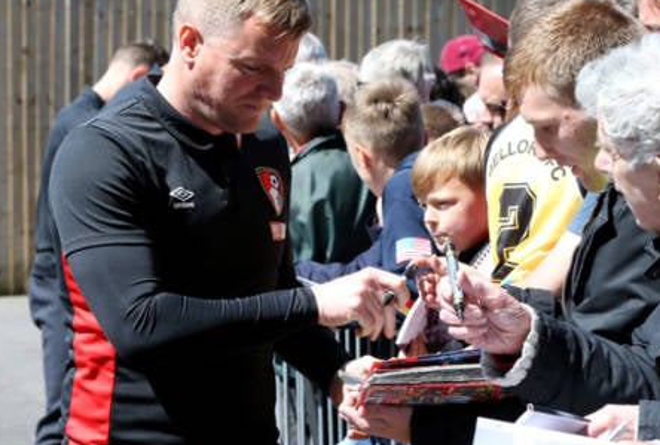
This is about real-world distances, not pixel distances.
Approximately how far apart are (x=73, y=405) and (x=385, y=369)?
2.55ft

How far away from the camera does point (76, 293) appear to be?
344cm

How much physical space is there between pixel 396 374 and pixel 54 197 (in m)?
0.88

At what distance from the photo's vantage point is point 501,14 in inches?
484

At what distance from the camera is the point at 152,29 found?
11.6 m

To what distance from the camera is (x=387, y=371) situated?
10.7 ft

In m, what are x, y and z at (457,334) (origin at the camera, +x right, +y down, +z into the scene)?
(0.28, 0.24, 3.22)

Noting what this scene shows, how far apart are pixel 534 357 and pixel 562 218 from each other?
98 cm

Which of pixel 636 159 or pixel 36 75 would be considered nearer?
pixel 636 159

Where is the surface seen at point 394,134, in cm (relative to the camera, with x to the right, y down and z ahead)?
(26, -35, 595)

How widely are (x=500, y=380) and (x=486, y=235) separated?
1816mm

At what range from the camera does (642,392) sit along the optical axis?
10.2ft

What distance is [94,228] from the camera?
3.26 m

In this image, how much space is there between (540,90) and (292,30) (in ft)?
2.02

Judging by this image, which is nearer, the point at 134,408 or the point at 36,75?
the point at 134,408

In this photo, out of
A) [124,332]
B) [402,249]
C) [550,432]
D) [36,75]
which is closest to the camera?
[550,432]

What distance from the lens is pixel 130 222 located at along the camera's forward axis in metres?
3.26

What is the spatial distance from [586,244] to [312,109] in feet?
10.9

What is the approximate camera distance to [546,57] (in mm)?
3582

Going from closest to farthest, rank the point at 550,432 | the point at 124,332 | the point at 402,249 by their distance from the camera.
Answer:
the point at 550,432 → the point at 124,332 → the point at 402,249

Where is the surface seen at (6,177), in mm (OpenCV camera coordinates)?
(-2494, -344, 11462)

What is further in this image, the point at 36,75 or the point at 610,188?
the point at 36,75

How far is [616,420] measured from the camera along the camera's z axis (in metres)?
2.96
